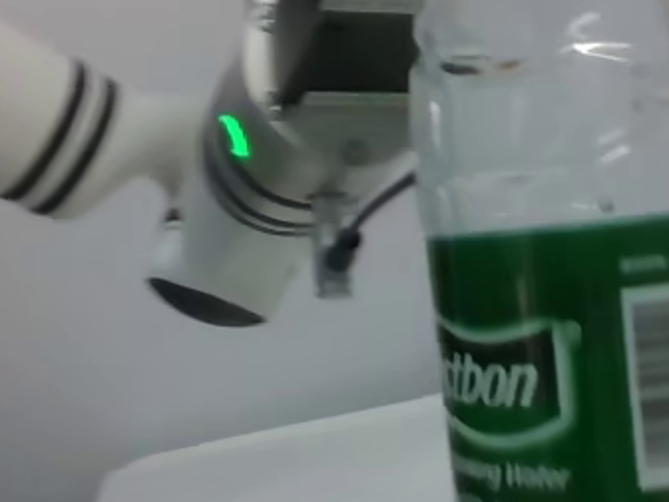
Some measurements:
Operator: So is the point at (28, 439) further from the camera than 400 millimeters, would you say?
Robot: yes
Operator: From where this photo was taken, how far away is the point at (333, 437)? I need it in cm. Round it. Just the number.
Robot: 74
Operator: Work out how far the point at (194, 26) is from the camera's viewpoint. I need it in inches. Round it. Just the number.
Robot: 30
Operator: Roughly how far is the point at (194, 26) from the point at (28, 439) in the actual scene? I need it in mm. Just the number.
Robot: 279
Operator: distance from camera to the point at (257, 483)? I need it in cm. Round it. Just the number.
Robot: 69
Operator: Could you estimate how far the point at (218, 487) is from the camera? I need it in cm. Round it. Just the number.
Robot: 70
